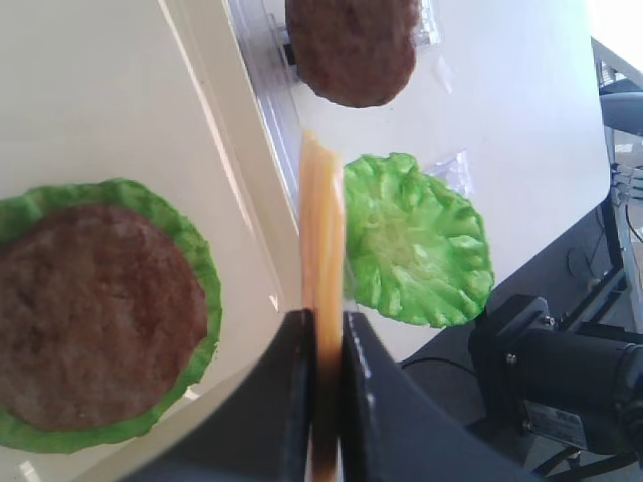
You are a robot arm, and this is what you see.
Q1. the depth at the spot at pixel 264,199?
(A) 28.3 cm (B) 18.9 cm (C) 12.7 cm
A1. (A)

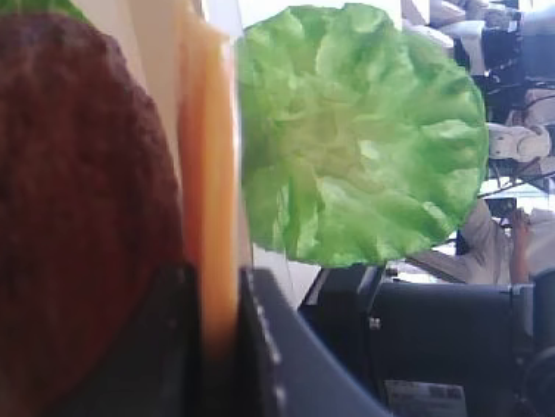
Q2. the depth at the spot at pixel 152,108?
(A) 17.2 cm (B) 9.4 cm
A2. (A)

